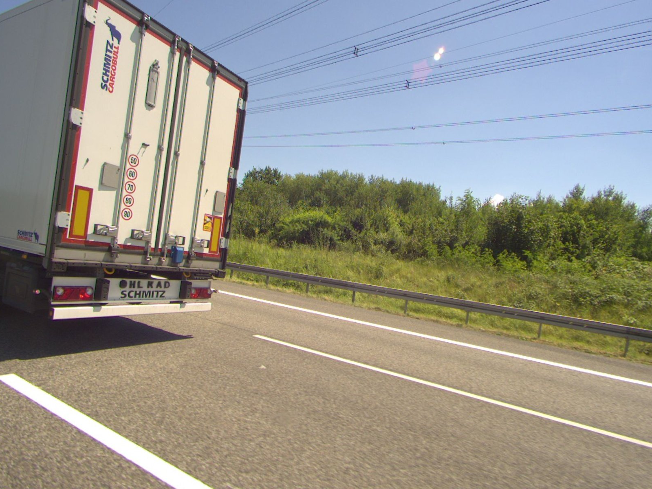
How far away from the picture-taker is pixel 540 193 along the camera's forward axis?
4416cm

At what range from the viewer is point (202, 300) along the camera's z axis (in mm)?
4914

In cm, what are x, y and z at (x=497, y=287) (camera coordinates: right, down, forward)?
(682, 167, 1609)

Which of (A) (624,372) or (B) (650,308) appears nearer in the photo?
(A) (624,372)

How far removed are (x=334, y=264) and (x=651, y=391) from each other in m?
13.7

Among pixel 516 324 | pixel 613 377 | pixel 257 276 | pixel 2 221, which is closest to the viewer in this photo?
pixel 2 221

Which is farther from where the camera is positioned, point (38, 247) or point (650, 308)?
point (650, 308)

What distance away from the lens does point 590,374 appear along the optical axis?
7449 millimetres

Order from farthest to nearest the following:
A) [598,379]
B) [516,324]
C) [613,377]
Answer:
1. [516,324]
2. [613,377]
3. [598,379]

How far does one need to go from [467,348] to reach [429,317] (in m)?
4.78

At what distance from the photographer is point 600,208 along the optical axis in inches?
1296

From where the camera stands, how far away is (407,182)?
65.8 meters

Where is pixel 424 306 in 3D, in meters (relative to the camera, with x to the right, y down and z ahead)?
(3.65, 2.23, 14.98)

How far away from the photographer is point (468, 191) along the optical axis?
75.9ft

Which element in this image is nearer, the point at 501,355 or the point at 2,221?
the point at 2,221

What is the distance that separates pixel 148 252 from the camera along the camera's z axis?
3.99 meters

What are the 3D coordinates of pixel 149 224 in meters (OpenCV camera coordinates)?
(-1.93, -0.21, 4.36)

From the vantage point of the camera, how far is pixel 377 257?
20.3 metres

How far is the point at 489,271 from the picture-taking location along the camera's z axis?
58.1ft

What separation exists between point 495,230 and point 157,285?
1971 centimetres

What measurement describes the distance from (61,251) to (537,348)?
32.4 feet

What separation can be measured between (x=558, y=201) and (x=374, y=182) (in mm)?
37429

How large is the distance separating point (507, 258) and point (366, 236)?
7.63 metres
